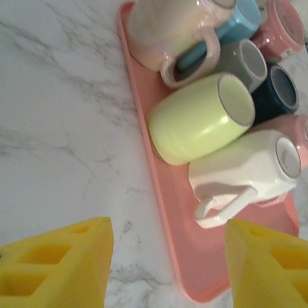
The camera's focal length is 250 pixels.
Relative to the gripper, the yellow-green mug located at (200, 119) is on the right.
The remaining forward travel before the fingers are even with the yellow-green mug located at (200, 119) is 15.7 cm.
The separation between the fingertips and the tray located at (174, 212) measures 19.9 cm.
